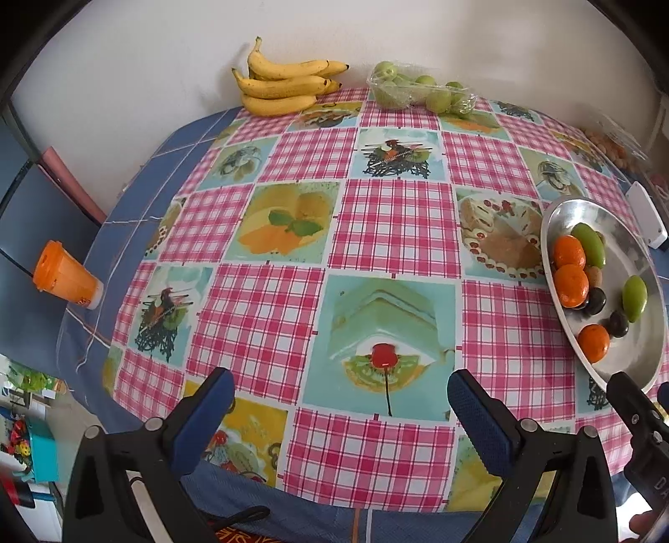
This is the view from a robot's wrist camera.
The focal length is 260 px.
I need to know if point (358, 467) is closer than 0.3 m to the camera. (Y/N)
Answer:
Y
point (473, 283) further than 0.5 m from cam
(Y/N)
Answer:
N
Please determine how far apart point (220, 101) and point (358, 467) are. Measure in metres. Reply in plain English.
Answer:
Somewhere around 0.776 m.
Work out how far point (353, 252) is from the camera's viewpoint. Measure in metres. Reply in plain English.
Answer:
Close to 0.242 m.
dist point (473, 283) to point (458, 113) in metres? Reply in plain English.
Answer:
Around 0.325 m.
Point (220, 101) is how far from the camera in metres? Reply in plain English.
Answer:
That's 0.477 m.
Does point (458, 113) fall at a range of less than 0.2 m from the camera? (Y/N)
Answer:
N
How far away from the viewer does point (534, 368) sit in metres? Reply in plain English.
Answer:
0.165 m from the camera.
